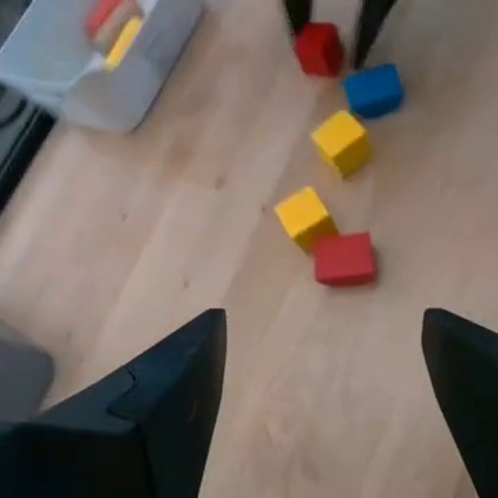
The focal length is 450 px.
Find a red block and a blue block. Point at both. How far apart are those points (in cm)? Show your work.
Red block: pixel (345, 251), depth ≈ 29.4 cm
Blue block: pixel (372, 87), depth ≈ 33.3 cm
Gap across the image ≈ 12.4 cm
Depth gap = 33.3 - 29.4 = 3.9 cm
Distance = sqrt(gap across the image^2 + depth gap^2) = sqrt(12.4^2 + 3.9^2) = 13.0 cm
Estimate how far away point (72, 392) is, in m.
0.361
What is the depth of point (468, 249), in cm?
28.6
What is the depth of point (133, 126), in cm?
44.1
